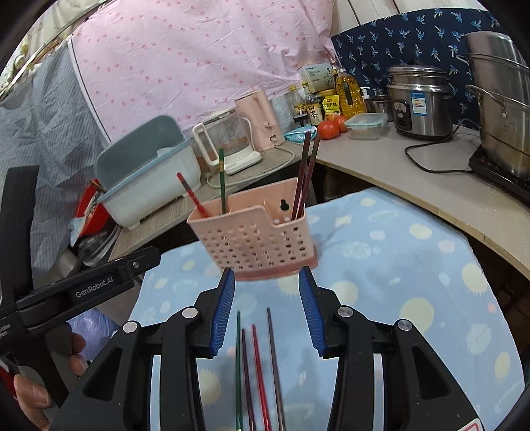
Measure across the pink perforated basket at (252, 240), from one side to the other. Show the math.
Physical size: about 16.0 cm
Edges: (239, 192), (263, 279)
Size in pixels = sqrt((263 - 239)^2 + (279 - 192)^2) = 90 px
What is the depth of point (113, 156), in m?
0.64
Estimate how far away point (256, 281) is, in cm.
36.4
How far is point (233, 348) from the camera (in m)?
0.27
